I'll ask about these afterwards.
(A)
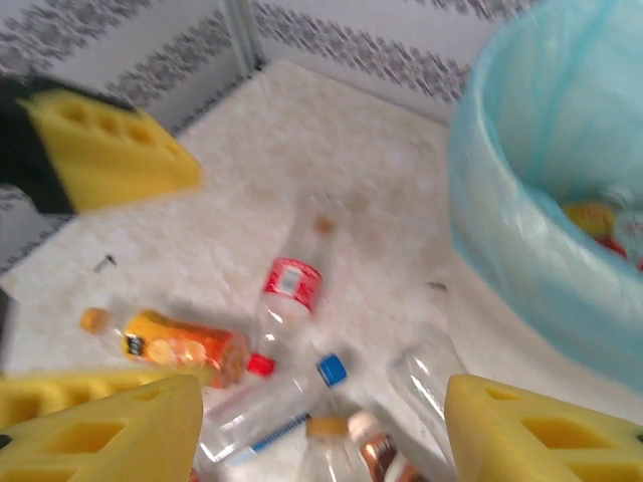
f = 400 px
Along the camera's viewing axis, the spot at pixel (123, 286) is 543mm out.
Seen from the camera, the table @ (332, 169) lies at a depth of 603mm.
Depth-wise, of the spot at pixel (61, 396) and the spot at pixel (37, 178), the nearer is the spot at pixel (61, 396).
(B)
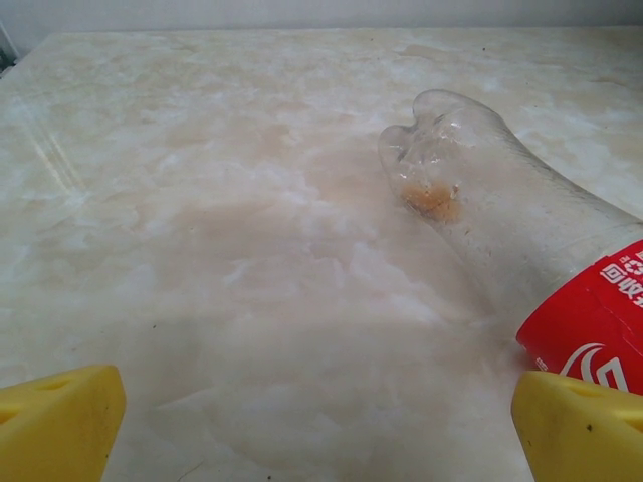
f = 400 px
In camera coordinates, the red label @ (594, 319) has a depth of 122mm.
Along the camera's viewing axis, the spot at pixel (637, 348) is 112mm out.
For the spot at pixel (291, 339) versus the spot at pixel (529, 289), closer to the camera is the spot at pixel (529, 289).
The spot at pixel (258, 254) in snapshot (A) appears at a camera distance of 541mm.
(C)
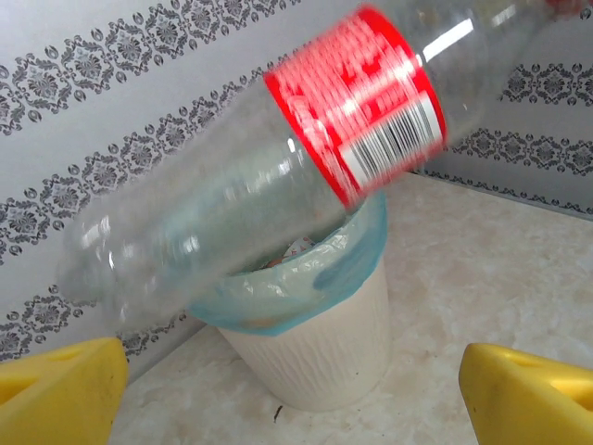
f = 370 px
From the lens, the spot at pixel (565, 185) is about 693mm away.
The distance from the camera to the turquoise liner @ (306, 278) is 323mm.
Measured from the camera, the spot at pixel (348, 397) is 490mm away.
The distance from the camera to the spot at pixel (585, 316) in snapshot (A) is 178mm.
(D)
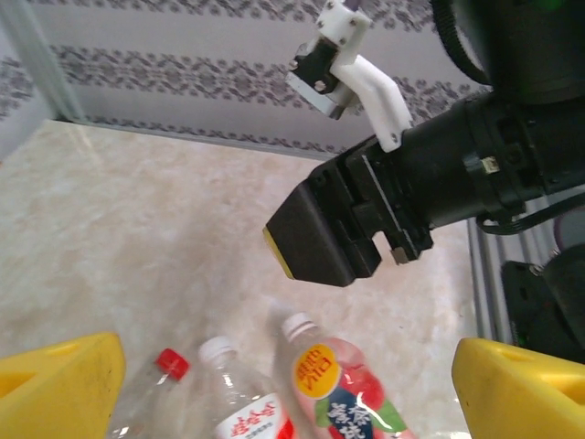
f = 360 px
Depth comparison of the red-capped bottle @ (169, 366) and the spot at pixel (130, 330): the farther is the spot at pixel (130, 330).
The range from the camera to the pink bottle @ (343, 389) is 281mm.
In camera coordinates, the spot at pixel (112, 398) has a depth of 90mm.
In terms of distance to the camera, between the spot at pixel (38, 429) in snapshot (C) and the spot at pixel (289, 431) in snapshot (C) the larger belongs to the spot at pixel (289, 431) in snapshot (C).
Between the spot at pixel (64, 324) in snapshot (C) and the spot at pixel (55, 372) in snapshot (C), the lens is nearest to the spot at pixel (55, 372) in snapshot (C).
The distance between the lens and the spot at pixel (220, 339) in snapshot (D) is 333mm.
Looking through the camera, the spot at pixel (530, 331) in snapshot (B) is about 140mm away.
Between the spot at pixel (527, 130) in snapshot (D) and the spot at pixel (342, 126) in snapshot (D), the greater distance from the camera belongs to the spot at pixel (342, 126) in snapshot (D).
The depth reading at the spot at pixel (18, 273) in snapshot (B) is 196mm.
